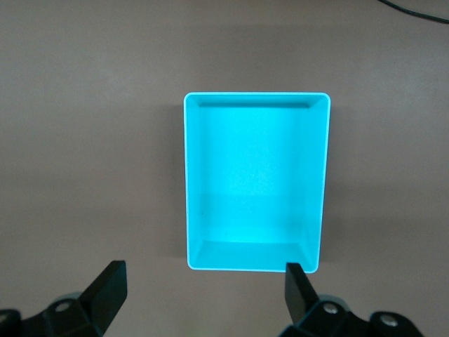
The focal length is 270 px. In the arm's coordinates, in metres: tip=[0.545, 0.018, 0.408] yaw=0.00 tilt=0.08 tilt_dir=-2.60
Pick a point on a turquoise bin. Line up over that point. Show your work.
Turquoise bin: at (256, 183)
Spot straight below the gripper: (232, 167)
Offset right in the image ≈ 0.051 m
Offset up in the image ≈ -0.034 m
Image right, in the arm's axes = (cos(yaw), sin(yaw)) = (cos(0.00), sin(0.00)) = (1.000, 0.000)
Image up, in the arm's axes = (-sin(yaw), cos(yaw)) = (0.000, 1.000)
Move = offset right × image right + offset up × image up = 0.051 × (1.000, 0.000) + (-0.034) × (0.000, 1.000) = (0.051, -0.034) m
Goal = tip + move = (0.545, 0.018) + (0.051, -0.034) = (0.596, -0.016) m
Distance to move = √(0.051² + (-0.034)²) = 0.061 m
Lined up already (within 0.02 m)? 0.061 ≥ 0.02, so no
